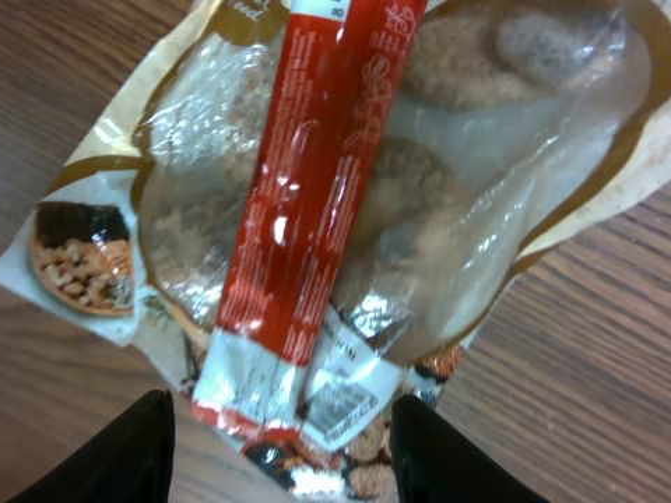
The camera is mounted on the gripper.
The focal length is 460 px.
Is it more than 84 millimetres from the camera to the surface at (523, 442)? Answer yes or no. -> yes
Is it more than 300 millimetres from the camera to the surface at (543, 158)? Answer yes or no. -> no
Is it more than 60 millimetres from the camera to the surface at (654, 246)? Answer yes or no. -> yes
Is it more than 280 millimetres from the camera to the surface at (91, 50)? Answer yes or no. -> no
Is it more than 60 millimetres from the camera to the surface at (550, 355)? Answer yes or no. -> yes
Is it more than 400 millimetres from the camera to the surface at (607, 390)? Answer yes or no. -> no
